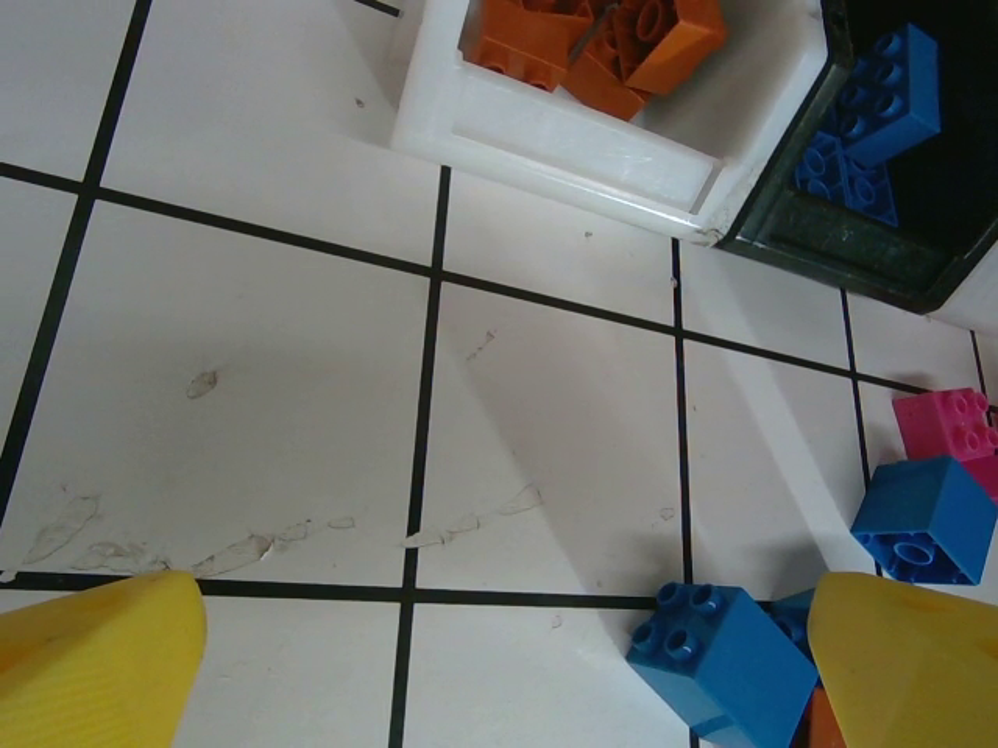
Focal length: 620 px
Q: Between the claim that the blue lego located at (x=711, y=653) is further left than the blue brick located at (x=889, y=102) and the claim that the blue brick located at (x=889, y=102) is further left than the blue lego located at (x=711, y=653), which is correct, the second claim or the first claim?
A: the first claim
Q: Facing the same way as the lens, would the blue lego located at (x=711, y=653) be off to your left or right?
A: right
Q: If the image gets a direction arrow showing which way the gripper must move to reach the blue brick located at (x=889, y=102), does it point right or left?
A: right
